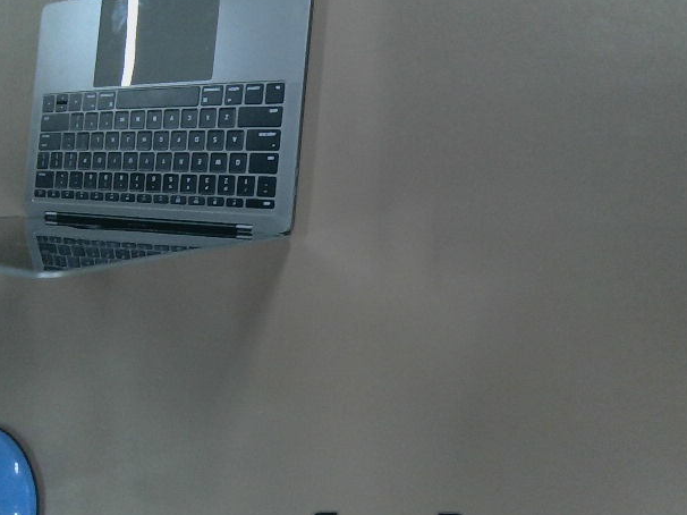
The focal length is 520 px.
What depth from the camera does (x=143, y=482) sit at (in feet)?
1.475

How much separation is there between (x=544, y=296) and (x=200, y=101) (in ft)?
0.988

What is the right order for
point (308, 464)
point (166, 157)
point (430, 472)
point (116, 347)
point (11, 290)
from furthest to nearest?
point (11, 290), point (116, 347), point (166, 157), point (308, 464), point (430, 472)

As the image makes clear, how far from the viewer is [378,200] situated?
379 mm

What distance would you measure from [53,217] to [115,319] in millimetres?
113

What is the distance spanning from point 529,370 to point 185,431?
282 mm

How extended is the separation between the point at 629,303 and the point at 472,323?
0.310ft

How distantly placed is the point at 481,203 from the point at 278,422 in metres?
0.225

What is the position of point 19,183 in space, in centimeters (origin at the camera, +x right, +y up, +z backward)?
(-32.0, 7.3, -51.4)

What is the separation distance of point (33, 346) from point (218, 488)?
23.8 centimetres

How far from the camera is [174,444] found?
44.1 cm

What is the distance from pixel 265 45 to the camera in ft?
1.335

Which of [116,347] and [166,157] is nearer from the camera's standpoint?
[166,157]

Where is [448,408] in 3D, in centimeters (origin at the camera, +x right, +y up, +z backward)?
(7.1, -10.2, -35.4)

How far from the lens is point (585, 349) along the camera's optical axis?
1.068ft

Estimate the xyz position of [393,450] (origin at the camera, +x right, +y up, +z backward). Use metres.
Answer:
(0.035, -0.135, -0.367)

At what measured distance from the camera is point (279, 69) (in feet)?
1.318

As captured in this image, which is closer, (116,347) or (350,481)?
(350,481)

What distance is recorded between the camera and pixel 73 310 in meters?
0.489

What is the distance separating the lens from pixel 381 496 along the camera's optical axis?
36.9 cm

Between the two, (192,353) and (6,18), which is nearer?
(192,353)

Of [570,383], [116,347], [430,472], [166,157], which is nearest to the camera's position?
[570,383]

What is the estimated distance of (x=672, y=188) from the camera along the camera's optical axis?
312 mm
